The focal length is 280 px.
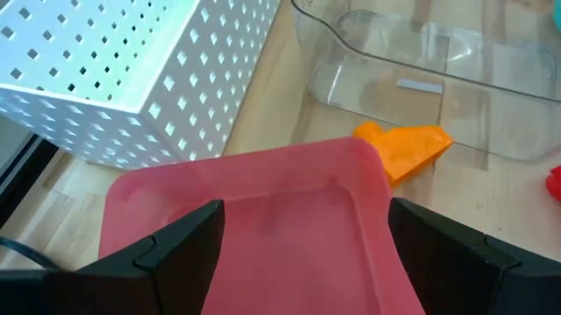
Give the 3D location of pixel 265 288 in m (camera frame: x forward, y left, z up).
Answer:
(0.219, 0.014, -0.099)

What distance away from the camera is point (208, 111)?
8.86 inches

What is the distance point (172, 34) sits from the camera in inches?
13.55

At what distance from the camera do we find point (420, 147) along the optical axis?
0.226 meters

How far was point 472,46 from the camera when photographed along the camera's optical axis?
304 millimetres

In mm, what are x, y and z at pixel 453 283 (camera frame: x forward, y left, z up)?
(71, -43, -31)

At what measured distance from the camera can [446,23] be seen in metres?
0.322

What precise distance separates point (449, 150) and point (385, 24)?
0.171 metres

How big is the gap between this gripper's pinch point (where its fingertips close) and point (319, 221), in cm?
13.3

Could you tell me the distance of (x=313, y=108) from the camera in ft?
0.941

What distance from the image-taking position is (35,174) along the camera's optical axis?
0.276 metres

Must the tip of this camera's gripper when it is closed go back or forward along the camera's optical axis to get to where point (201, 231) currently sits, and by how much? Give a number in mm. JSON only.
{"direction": "back", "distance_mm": 28}

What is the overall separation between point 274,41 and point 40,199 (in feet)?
0.952

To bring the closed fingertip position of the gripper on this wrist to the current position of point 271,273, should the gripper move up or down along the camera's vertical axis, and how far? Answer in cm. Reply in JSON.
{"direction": "down", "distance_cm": 7.0}

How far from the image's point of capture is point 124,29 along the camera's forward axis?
0.995 feet

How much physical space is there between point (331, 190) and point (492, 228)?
0.425 ft

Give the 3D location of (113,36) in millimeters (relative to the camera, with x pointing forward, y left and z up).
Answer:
(290, 175, 128)

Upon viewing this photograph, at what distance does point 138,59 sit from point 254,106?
0.153m

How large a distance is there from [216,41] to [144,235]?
0.161 m

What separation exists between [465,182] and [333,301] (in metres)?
0.151

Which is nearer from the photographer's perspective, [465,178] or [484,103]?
[465,178]

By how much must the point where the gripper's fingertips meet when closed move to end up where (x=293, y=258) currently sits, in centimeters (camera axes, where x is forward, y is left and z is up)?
(11.7, 0.2, -5.9)

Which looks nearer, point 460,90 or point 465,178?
point 465,178

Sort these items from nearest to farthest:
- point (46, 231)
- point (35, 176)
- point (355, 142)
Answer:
point (355, 142) < point (46, 231) < point (35, 176)

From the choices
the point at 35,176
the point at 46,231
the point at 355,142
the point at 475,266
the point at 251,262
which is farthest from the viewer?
the point at 35,176

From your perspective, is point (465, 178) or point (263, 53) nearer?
point (465, 178)

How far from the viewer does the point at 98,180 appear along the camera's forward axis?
27.1 centimetres
